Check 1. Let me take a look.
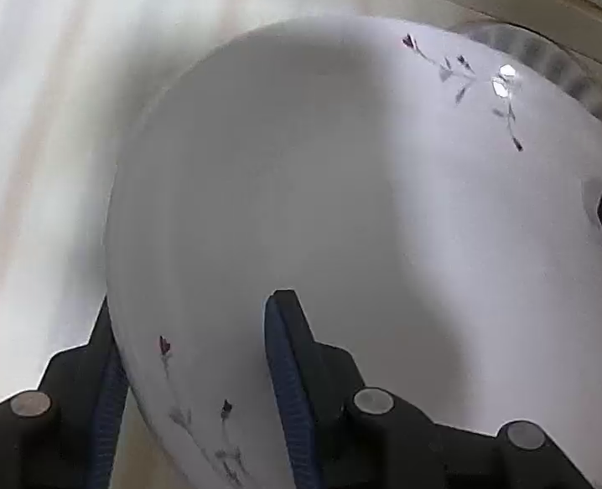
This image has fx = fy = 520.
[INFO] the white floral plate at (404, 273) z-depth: 16.4 cm.
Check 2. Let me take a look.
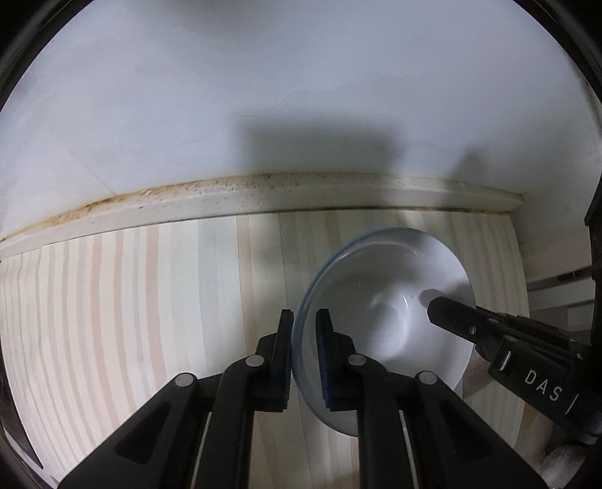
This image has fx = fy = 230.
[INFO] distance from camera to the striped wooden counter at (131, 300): 20.5 cm.
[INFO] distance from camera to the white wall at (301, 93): 13.0 cm.
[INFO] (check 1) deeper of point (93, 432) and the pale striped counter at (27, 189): The pale striped counter at (27, 189).
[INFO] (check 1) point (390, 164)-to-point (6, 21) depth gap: 10.3 cm.
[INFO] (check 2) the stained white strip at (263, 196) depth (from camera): 22.9 cm.
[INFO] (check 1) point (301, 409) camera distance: 8.5 cm.
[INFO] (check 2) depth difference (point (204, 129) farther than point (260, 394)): 8.8 cm.
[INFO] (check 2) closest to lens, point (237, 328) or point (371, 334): Point (371, 334).
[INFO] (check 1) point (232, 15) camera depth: 31.3 cm.
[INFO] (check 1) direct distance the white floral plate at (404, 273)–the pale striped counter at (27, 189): 20.6 cm.
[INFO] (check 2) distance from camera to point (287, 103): 13.7 cm.
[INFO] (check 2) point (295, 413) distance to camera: 20.0 cm.
